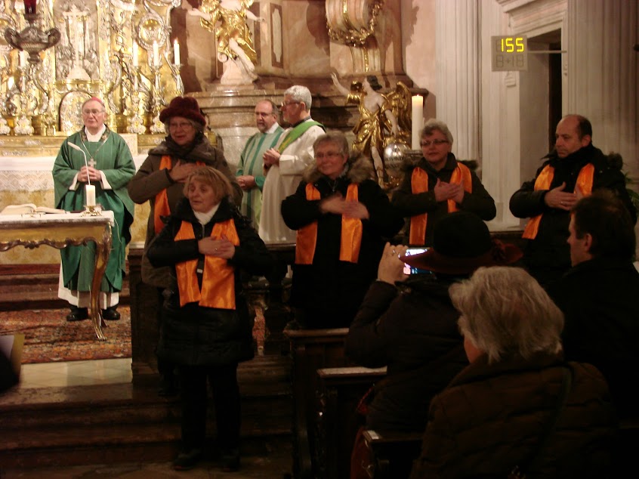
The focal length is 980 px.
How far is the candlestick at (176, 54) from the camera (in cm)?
984.4
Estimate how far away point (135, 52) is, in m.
9.930
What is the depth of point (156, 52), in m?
9.891
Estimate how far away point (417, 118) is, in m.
6.145
